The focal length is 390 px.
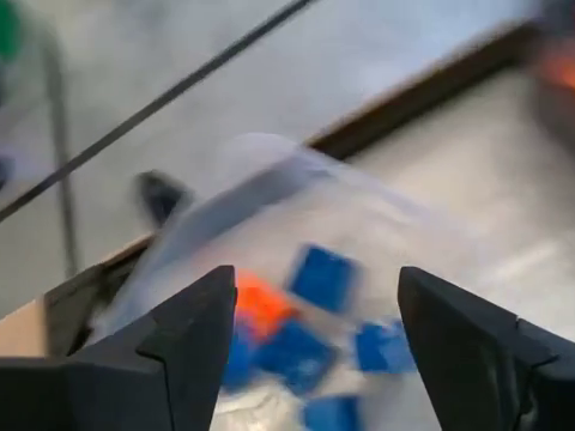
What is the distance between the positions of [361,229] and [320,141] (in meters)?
0.064

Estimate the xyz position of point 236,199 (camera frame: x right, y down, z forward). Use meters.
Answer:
(-0.035, -0.011, 0.267)

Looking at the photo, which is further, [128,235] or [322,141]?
[128,235]

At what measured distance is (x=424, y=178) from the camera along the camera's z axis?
24.0 cm

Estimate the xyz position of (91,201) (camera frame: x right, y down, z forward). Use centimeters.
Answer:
(-78.0, -5.5, 150.5)

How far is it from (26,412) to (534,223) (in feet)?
0.767

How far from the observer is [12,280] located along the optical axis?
5.021 ft

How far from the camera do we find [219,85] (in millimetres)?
1460

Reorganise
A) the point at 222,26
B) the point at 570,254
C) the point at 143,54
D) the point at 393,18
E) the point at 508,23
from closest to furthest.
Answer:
the point at 570,254, the point at 508,23, the point at 393,18, the point at 222,26, the point at 143,54

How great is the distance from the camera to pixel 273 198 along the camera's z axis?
26.9 cm

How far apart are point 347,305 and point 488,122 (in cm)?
13.9

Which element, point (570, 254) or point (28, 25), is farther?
point (28, 25)

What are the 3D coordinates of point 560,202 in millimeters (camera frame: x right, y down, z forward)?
(143, -7, 208)

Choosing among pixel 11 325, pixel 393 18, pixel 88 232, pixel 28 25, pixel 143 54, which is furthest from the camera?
pixel 28 25

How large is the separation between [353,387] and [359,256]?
7.4cm

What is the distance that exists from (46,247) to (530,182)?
1719 mm

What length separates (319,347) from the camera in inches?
8.26

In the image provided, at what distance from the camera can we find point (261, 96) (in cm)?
135.9

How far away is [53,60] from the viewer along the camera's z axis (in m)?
2.038

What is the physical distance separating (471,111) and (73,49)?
2.297 metres

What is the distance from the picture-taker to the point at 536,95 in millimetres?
231

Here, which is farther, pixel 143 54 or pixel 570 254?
pixel 143 54

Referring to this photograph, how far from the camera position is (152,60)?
1.687 meters
